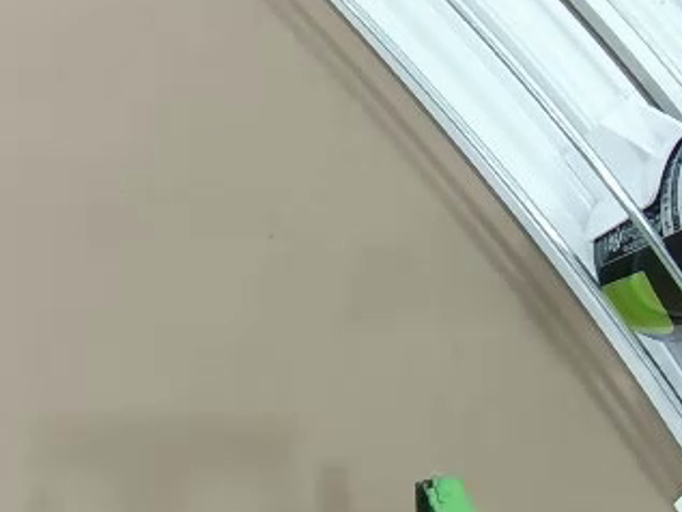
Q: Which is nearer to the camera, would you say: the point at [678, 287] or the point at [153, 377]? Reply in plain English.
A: That would be the point at [678, 287].
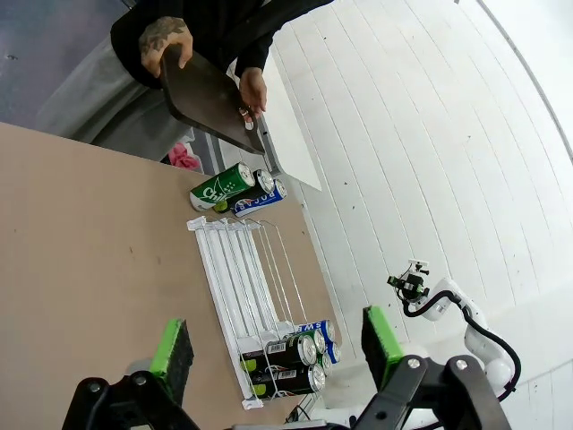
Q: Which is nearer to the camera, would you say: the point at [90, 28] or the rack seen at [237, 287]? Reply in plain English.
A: That would be the rack seen at [237, 287].
